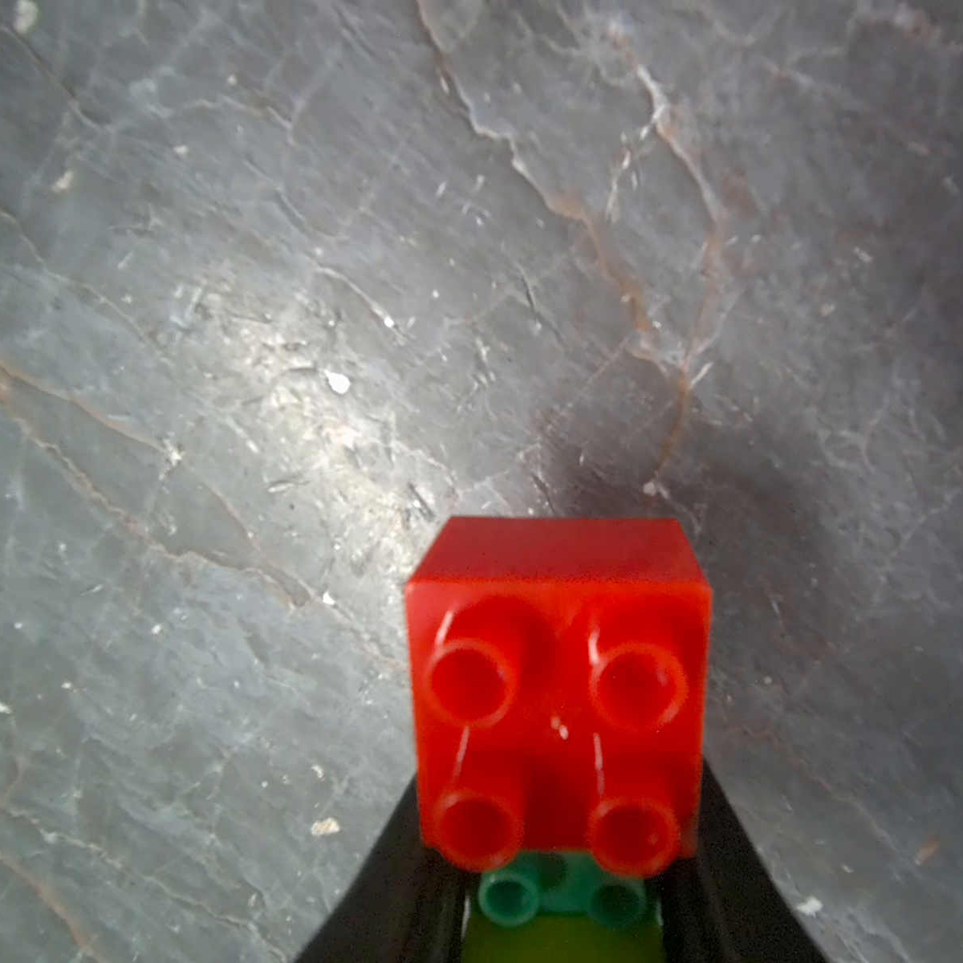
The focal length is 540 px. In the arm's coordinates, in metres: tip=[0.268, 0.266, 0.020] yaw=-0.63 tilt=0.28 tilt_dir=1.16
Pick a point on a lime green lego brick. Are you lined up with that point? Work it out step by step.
Lime green lego brick: at (576, 931)
Spot straight below the gripper: (559, 776)
Offset right in the picture: about 0.004 m
Offset up in the picture: about 0.000 m
Picture right, in the arm's axes = (cos(yaw), sin(yaw)) = (cos(-0.63), sin(-0.63)) = (0.808, -0.589)
Picture up, in the arm's axes = (-sin(yaw), cos(yaw)) = (0.589, 0.808)
Move = offset right * picture right + offset up * picture up = 0.004 * (0.808, -0.589) + 0.000 * (0.589, 0.808) = (0.003, -0.002) m
Target = tip + move = (0.268, 0.266) + (0.003, -0.002) = (0.271, 0.264) m
Length of the move = sqrt(0.003^2 + (-0.002)^2) = 0.004 m
Lined up (within 0.02 m)? 0.004 < 0.02, so yes
